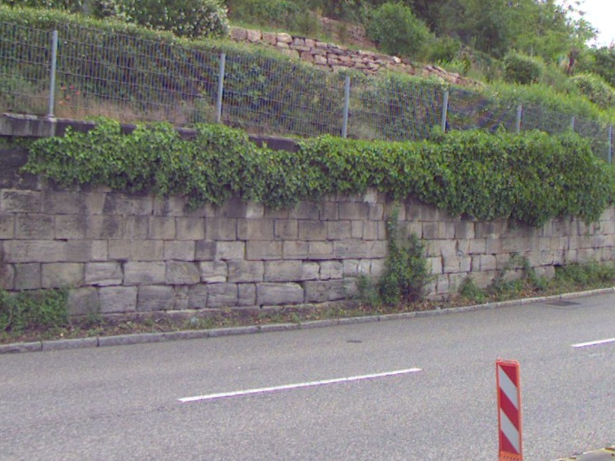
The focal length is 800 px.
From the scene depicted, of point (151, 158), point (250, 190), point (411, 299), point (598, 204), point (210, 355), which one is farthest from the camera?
point (598, 204)

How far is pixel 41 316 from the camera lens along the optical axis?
964 cm

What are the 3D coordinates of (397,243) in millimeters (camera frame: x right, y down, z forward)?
(1505, 209, 14039)

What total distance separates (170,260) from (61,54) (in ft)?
9.99

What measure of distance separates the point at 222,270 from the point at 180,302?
83 cm

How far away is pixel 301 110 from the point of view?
13.0 m

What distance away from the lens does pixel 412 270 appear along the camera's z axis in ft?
45.7

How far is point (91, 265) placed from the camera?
10208mm

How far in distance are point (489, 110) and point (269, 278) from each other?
7032 mm

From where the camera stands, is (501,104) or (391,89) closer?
(391,89)

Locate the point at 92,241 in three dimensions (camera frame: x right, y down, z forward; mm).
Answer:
(-2824, 138, 10222)

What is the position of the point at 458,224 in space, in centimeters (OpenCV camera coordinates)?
(274, -10, 1519)

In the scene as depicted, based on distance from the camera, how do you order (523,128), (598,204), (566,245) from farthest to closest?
(598,204), (566,245), (523,128)

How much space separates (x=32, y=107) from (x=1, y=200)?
3.97 ft

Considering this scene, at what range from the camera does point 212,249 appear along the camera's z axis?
37.8 ft

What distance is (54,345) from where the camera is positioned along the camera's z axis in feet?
30.4

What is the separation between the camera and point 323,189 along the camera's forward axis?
12.7 meters

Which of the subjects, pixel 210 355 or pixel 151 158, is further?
pixel 151 158

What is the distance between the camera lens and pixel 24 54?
10.2 m

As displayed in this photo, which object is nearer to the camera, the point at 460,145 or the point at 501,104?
the point at 460,145

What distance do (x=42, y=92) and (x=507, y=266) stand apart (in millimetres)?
10237

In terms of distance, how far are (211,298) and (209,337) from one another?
1.10 meters

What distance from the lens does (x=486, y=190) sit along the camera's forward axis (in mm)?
15519
